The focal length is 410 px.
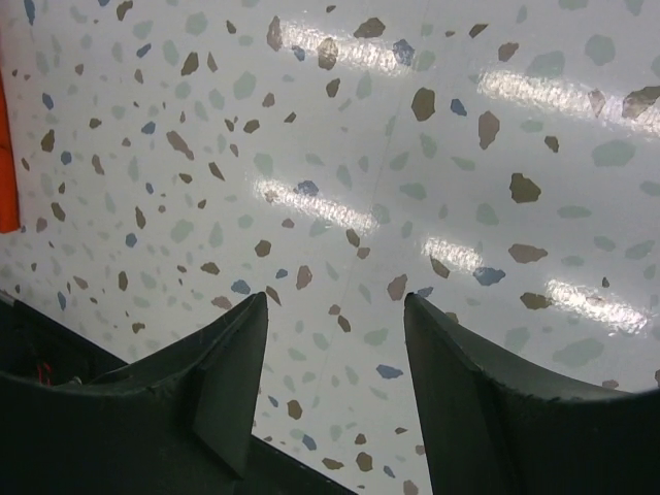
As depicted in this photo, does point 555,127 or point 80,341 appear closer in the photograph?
point 555,127

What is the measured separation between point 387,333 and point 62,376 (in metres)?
0.388

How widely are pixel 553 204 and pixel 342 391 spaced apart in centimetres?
20.2

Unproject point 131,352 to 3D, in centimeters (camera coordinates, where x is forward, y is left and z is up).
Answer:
(40.6, 20.8, -9.9)

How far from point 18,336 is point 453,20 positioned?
1.676 ft

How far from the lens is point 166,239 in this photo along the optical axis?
1.149 feet

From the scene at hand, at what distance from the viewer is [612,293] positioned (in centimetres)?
23.1

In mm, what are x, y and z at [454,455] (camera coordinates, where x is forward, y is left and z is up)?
(87, -25, -43)

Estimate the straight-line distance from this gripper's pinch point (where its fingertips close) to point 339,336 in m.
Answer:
0.164

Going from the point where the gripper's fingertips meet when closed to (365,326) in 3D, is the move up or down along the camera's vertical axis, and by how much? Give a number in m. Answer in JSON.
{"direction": "down", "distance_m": 0.035}

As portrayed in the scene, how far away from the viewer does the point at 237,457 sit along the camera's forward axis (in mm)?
106

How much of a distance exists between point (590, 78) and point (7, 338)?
0.561 meters

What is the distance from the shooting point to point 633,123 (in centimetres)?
20.8

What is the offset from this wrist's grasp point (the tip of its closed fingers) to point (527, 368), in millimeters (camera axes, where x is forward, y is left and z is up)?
(-69, -39, -5)

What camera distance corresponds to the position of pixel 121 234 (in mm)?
370

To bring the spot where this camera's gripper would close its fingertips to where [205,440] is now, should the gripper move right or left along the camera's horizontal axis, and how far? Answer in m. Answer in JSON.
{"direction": "left", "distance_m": 0.025}

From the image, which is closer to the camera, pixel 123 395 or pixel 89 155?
pixel 123 395

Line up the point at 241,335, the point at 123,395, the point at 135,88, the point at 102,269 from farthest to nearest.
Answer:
the point at 102,269 → the point at 135,88 → the point at 241,335 → the point at 123,395

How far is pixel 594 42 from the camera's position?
205mm

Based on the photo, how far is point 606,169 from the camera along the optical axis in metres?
0.217

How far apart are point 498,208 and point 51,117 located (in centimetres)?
39.3

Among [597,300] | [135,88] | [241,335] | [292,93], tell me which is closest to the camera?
[241,335]

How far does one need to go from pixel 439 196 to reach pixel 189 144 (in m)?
0.197

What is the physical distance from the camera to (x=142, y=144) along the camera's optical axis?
0.334 metres

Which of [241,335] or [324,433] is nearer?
[241,335]

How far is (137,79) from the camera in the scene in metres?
0.320

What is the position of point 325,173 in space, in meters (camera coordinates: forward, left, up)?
(0.279, 0.009, 0.055)
